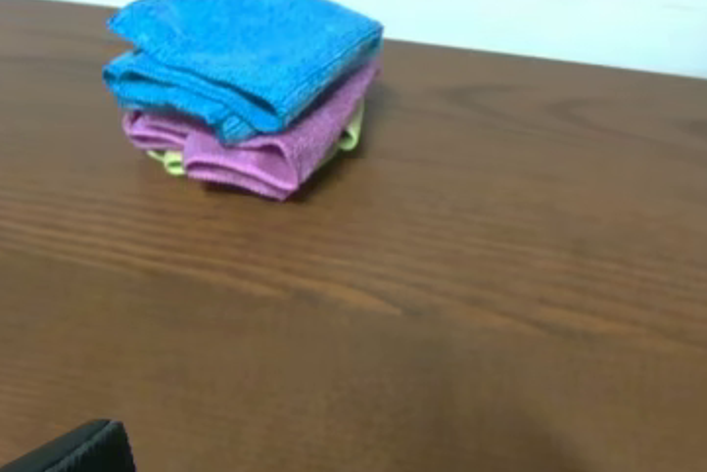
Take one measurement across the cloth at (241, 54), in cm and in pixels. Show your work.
True size ≈ 13.0 cm
Endpoints: (120, 11), (328, 86)
Apparent size = √((328 − 120)² + (86 − 11)²) = 221 px
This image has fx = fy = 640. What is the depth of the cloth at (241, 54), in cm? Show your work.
Distance from the camera = focal length × true size / apparent size = 640 × 13.0 / 221 = 37.6 cm
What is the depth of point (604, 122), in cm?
50.8
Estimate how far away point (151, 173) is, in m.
0.410
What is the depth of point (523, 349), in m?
0.315
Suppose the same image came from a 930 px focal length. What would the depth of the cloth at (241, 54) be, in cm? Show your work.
Distance from the camera = focal length × true size / apparent size = 930 × 13.0 / 221 = 54.7 cm
